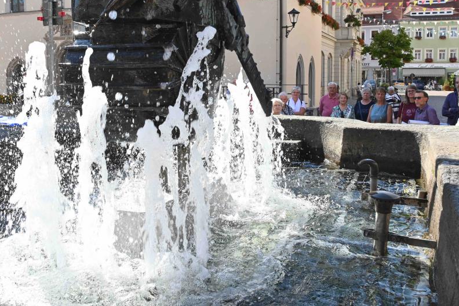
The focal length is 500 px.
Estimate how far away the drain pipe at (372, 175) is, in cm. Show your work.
Opposite edges: (362, 159), (375, 191)
Real size ≈ 27.1 cm
Size in the image = √((375 - 362)² + (191 - 159)²) = 35 px
Distance = focal length × real size / size in the image = 500 × 27.1 / 35 = 387.1 cm
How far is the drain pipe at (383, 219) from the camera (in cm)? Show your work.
Opposite edges: (390, 192), (376, 254)
Real size ≈ 36.1 cm
Size in the image = √((390 - 376)² + (254 - 192)²) = 64 px
Distance = focal length × real size / size in the image = 500 × 36.1 / 64 = 282.0 cm
